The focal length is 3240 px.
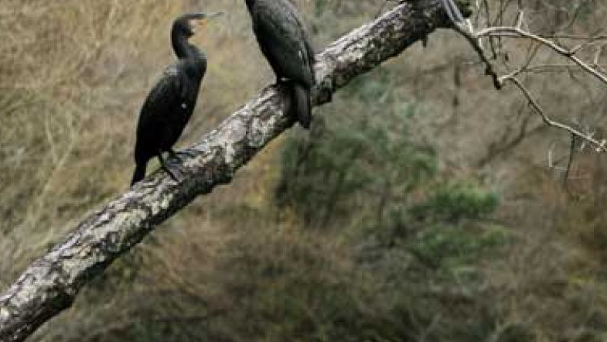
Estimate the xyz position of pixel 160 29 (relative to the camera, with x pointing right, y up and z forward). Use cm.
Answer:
(-196, 195, 4446)

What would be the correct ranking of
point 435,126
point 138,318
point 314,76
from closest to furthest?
point 314,76, point 138,318, point 435,126

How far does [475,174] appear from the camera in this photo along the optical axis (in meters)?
53.1

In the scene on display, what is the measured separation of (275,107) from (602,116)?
3870 cm

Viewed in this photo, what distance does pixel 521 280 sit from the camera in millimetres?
51454

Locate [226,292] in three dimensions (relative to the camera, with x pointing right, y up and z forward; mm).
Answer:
(-1117, -1747, 46879)

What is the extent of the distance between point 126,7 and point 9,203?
14.9 ft

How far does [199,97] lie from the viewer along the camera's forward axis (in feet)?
147

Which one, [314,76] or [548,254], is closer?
[314,76]

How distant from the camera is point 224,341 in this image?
4667cm

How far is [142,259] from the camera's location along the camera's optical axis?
44.5m

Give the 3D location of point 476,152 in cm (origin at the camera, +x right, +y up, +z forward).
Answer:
(296, 33, 5565)

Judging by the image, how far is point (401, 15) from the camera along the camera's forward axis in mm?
11968

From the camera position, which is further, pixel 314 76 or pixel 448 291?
pixel 448 291

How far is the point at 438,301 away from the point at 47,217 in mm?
11124

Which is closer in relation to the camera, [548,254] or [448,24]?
[448,24]

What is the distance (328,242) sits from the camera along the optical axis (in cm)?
4925

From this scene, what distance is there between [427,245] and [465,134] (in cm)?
616

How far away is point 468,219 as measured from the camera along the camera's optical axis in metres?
50.7

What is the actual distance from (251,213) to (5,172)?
8577 millimetres

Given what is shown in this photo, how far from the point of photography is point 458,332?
50501 mm

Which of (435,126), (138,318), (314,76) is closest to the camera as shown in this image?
(314,76)

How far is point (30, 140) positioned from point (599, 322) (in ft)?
44.7
